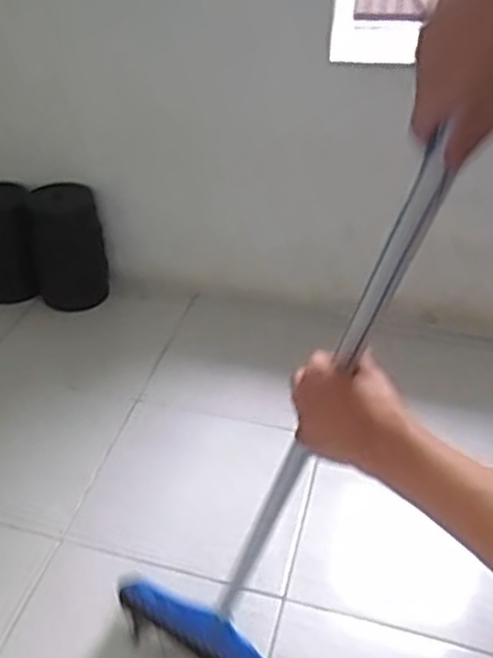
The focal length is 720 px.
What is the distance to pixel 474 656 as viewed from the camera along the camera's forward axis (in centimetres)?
108.3

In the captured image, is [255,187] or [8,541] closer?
[8,541]

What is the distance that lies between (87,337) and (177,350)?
8.80 inches

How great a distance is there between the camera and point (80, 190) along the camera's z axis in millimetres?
1716

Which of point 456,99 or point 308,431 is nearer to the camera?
point 456,99

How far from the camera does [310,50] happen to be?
153.5 centimetres

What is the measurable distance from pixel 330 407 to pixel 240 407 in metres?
1.03

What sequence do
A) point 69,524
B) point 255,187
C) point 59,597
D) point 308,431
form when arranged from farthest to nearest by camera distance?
point 255,187
point 69,524
point 59,597
point 308,431

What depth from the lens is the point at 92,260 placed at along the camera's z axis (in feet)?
5.68

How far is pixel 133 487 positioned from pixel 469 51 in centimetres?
107.1

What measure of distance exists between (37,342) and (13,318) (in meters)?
0.15

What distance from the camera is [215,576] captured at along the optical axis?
45.98 inches

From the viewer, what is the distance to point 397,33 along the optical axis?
1754mm

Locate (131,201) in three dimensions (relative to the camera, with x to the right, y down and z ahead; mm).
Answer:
(-278, -297, 1704)

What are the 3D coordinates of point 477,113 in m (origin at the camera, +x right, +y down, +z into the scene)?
(0.114, -0.108, 0.401)

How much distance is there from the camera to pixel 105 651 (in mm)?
1039

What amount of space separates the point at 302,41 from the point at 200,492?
2.984 feet

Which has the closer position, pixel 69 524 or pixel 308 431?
pixel 308 431

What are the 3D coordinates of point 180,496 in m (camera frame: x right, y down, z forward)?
(-0.125, 0.313, 1.309)

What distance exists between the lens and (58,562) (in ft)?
3.79

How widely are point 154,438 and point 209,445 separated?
0.11 metres

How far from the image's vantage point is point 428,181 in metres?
0.43

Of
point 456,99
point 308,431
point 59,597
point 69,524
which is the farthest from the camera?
point 69,524
